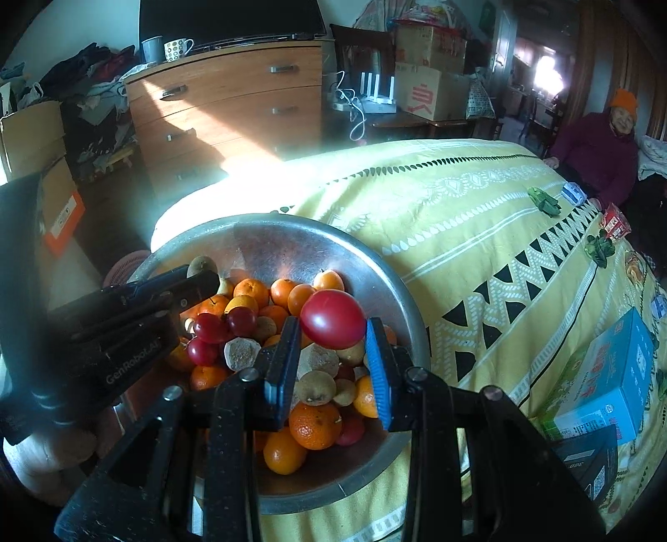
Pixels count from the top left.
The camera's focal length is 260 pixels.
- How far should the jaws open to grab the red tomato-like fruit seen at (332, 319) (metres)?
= 0.030
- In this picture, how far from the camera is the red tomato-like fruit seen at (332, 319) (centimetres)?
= 10.8
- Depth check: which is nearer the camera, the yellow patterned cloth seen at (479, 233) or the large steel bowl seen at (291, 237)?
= large steel bowl
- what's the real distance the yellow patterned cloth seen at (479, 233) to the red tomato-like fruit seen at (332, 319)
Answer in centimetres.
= 39.1
